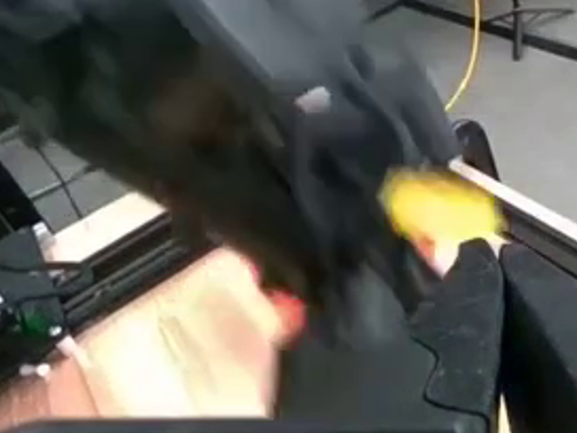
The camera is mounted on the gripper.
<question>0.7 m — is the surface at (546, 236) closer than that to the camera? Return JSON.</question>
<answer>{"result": true}</answer>
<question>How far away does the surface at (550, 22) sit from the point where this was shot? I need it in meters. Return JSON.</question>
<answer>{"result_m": 2.57}</answer>
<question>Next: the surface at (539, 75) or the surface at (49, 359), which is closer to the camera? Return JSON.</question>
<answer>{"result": "surface at (49, 359)"}</answer>
